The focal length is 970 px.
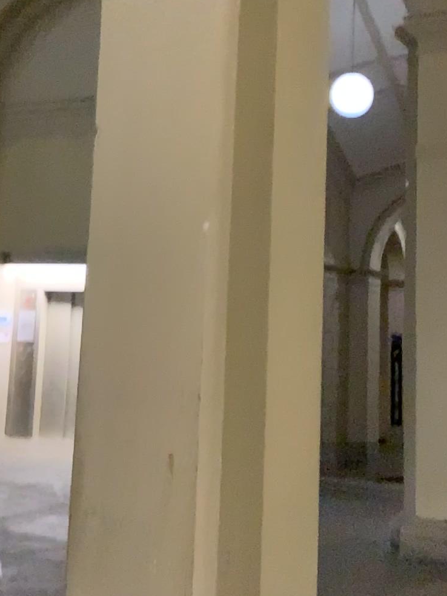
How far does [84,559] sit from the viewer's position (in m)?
3.89

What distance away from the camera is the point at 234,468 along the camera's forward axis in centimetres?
376

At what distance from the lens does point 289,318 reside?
4.06 m

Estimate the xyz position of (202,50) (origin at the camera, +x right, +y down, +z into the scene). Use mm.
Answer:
(-83, -975, 3772)

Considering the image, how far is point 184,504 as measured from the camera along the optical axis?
12.1 feet

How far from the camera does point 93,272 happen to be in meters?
3.97

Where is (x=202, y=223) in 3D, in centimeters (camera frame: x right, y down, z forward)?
(-8, -29, 374)

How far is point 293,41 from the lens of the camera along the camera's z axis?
13.3ft

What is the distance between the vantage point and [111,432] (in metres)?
3.88

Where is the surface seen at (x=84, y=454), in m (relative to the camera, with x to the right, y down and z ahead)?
(-0.55, 0.61, 3.94)

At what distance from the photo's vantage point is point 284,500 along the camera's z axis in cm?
406

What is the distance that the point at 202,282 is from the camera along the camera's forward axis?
12.2ft
